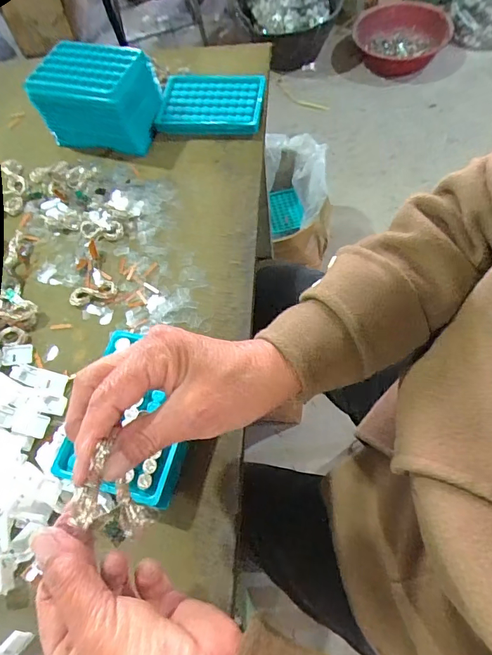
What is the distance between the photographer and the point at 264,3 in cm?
160.8

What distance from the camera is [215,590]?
30.9cm

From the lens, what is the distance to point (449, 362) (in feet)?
0.87

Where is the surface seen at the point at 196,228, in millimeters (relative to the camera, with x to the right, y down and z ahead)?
(-55, -110, 467)

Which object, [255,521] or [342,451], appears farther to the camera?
[342,451]

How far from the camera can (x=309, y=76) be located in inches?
66.46

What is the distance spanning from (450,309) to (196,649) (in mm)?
247

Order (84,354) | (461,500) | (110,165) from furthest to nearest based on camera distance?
(110,165) → (84,354) → (461,500)

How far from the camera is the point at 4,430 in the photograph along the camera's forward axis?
14.45 inches

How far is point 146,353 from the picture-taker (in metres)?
0.23

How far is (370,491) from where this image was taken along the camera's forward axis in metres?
0.40

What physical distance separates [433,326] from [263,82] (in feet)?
1.39

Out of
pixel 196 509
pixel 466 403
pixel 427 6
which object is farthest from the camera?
pixel 427 6

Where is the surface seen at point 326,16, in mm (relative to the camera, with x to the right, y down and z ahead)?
(321, -1236, 1671)

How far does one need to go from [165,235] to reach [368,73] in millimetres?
1619

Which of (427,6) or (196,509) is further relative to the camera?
(427,6)

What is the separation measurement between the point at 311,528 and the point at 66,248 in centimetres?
45.0

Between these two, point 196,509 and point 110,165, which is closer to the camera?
point 196,509

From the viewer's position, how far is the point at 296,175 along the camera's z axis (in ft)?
3.51

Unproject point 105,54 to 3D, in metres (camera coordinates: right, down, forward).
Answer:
(-0.165, -0.321, 0.495)

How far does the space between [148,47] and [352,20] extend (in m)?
0.90

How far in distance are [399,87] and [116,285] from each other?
1.67 m

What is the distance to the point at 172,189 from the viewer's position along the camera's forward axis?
497 millimetres
